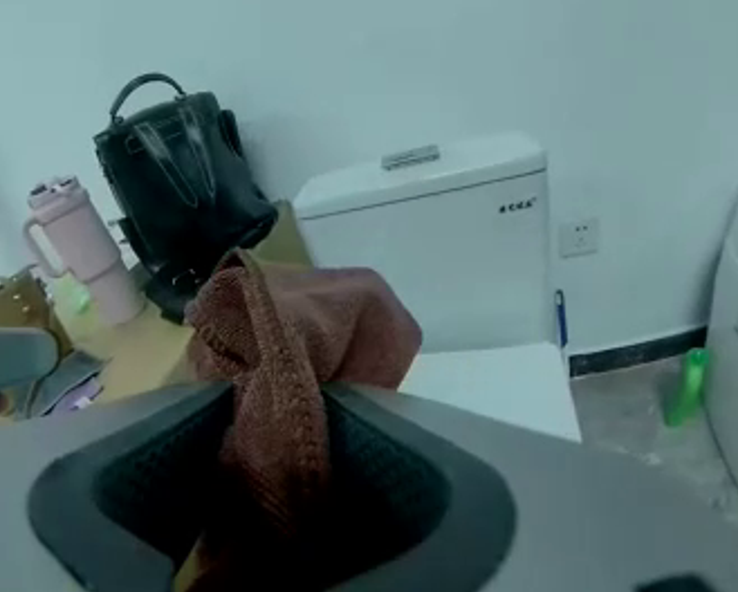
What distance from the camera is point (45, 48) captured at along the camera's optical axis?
0.450m

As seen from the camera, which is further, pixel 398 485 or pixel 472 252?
pixel 472 252

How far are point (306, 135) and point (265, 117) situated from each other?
3.58 inches

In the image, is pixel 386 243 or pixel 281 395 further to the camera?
pixel 386 243

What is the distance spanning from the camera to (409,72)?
51.0 cm

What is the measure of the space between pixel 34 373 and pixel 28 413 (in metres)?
0.337

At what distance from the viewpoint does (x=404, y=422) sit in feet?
0.295

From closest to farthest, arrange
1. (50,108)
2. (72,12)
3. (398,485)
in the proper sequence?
(398,485) < (72,12) < (50,108)

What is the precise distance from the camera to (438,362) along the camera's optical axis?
55.6cm

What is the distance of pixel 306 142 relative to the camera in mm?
603

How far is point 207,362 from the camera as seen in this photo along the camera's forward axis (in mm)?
111

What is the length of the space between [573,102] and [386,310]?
620 millimetres

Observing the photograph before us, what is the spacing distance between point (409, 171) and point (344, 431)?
0.409 metres

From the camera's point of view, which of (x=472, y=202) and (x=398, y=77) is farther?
(x=398, y=77)

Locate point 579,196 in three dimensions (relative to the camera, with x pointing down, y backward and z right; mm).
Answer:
(-171, -627, 421)

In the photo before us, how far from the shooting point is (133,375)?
0.359m

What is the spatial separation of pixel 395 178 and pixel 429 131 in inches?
7.90

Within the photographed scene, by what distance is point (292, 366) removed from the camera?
3.91 inches

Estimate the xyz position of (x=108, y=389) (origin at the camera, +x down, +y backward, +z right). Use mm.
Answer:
(136, -352, -312)

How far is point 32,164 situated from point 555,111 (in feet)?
4.652

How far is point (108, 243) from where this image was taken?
419 millimetres

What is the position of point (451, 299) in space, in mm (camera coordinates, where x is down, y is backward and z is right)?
(7, -538, 126)

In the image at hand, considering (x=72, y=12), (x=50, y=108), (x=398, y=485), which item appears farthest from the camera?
(x=50, y=108)
